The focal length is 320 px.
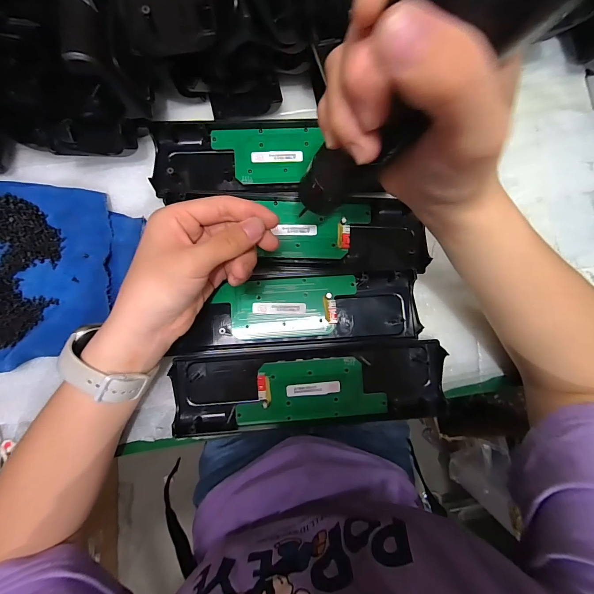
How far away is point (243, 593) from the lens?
23.3cm

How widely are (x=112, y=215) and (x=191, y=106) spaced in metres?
0.134

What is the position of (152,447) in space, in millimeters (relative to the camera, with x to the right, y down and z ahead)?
(-135, 140, 294)

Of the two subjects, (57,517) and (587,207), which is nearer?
(57,517)

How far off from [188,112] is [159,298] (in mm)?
214

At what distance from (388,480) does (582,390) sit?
0.260 m

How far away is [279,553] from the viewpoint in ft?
0.861

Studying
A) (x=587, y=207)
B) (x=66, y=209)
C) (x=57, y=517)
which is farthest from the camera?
(x=587, y=207)

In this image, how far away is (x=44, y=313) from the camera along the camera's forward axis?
11.42 inches

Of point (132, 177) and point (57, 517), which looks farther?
point (132, 177)

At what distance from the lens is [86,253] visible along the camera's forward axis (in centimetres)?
29.4

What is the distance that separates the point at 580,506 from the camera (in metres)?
0.192

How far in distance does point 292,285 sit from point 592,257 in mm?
307

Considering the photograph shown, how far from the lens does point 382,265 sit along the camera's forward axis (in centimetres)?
30.8

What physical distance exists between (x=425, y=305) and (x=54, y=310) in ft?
1.149

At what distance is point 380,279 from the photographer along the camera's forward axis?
0.308 meters

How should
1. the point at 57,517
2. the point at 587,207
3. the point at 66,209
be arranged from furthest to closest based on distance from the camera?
the point at 587,207
the point at 66,209
the point at 57,517

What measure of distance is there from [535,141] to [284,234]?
271 millimetres

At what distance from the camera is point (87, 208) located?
0.969 feet

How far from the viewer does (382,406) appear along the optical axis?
292 mm

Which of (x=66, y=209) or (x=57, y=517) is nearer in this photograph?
(x=57, y=517)

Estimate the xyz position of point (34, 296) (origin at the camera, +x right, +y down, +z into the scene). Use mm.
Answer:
(-242, 0, 291)

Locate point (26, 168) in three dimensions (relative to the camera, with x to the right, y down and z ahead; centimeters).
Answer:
(-26.0, -12.4, 30.3)
